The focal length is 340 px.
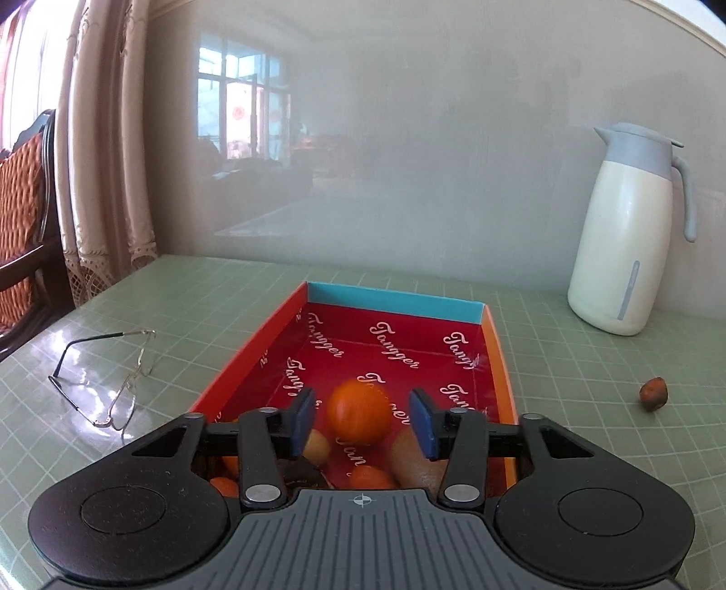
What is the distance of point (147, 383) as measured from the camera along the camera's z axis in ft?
0.815

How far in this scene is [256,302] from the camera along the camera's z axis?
0.391m

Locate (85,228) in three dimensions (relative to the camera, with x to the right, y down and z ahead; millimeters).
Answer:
(-500, -157, 447)

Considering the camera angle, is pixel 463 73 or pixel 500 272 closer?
pixel 463 73

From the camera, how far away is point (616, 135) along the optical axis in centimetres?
27.5

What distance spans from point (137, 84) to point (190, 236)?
1.078ft

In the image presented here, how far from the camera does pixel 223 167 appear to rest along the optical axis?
50.9 centimetres

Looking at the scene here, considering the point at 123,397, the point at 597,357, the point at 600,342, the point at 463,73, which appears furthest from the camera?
the point at 463,73

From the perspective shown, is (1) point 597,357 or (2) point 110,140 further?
(2) point 110,140

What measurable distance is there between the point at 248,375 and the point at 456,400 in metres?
0.157

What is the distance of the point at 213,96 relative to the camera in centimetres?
45.4

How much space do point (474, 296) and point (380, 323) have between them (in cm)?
17.8

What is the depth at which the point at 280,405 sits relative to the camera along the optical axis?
243 millimetres

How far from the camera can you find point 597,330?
0.357m

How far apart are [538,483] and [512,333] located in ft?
1.036

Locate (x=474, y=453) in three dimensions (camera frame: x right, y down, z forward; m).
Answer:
(0.028, 0.034, 0.076)

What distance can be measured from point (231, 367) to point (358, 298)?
141 millimetres

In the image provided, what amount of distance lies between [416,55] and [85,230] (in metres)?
0.619

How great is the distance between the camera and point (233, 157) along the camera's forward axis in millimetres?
498

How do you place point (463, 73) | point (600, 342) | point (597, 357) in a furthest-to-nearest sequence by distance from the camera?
point (463, 73) → point (600, 342) → point (597, 357)

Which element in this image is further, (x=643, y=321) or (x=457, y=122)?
(x=457, y=122)

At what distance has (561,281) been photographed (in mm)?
458

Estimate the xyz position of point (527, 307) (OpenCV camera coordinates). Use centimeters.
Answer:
(21.3, -1.0, 40.5)
